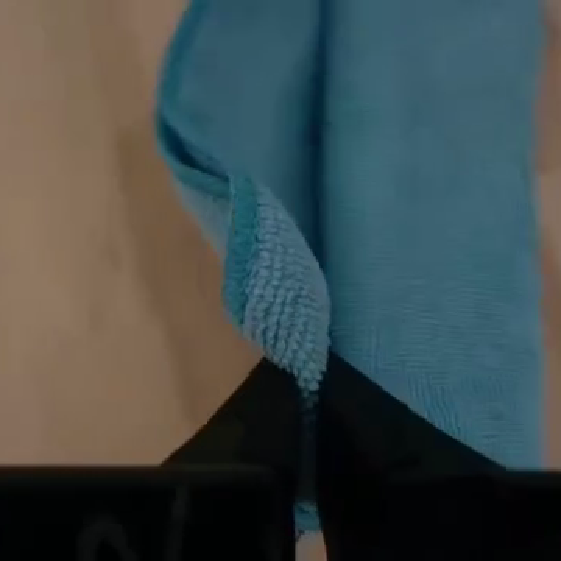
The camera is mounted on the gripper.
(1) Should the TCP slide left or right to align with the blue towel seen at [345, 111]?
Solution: right
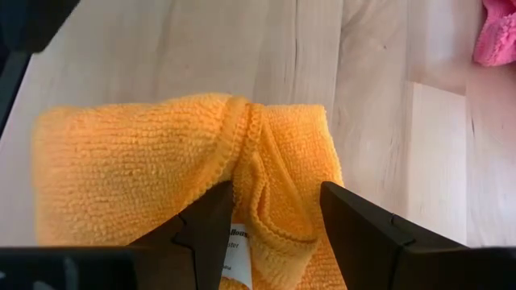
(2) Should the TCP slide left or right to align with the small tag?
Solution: left
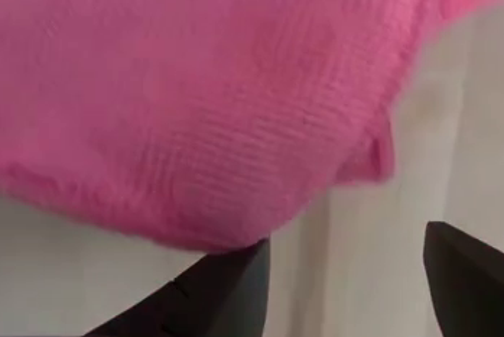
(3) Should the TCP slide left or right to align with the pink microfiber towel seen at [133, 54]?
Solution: left
